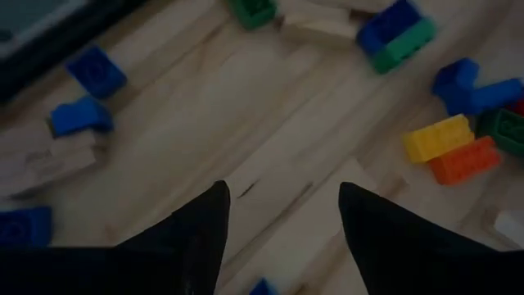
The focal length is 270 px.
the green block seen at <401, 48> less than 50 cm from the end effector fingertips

yes

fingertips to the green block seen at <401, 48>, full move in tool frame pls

Go 12.5 cm right, 6.0 cm up and 18.2 cm forward.

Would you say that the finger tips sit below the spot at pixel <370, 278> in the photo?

No.

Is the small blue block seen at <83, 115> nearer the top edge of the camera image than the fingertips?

Yes.

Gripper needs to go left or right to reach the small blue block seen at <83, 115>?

From what I can see, left.

